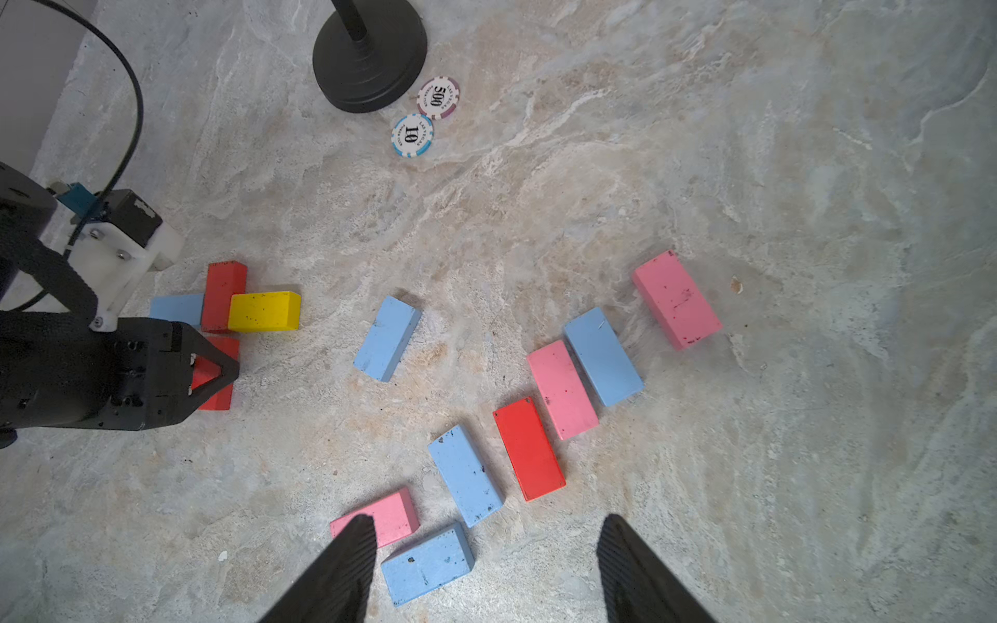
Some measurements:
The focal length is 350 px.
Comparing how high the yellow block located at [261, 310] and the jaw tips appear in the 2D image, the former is higher.
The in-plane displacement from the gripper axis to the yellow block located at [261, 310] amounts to 19.7 centimeters left and 3.6 centimeters down.
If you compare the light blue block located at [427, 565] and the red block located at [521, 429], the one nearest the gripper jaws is the red block.
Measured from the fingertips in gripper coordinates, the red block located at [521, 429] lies 2.4 centimeters right, 8.1 centimeters down and 12.8 centimeters forward.
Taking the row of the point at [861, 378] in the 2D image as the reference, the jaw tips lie below it.
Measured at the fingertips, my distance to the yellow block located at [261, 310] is 29.6 centimeters.
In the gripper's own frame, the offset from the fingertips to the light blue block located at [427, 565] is 4.0 centimeters left, 15.7 centimeters down and 8.6 centimeters forward.
